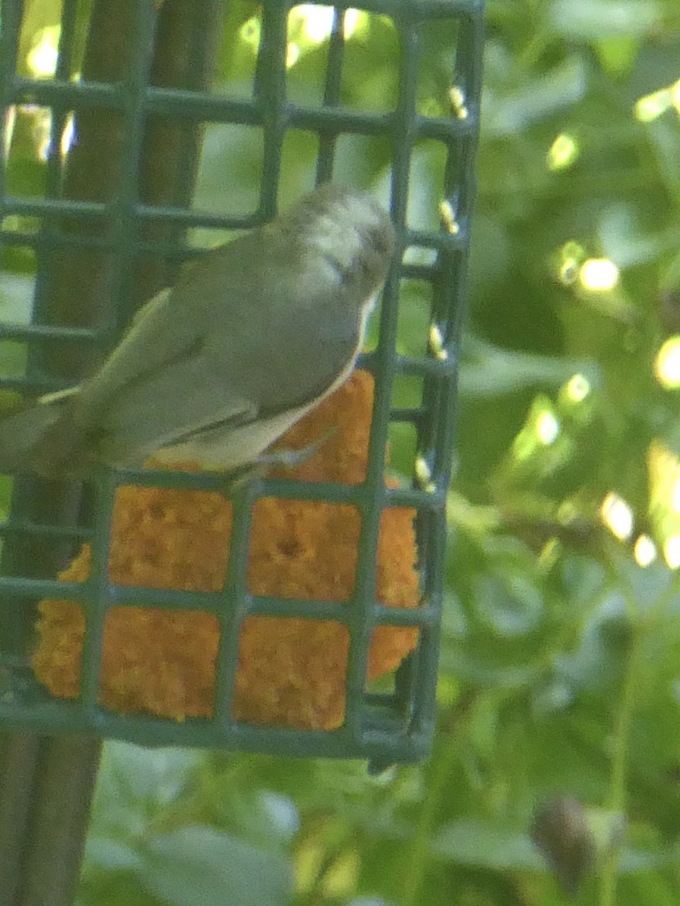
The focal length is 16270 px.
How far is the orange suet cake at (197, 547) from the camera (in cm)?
326.7
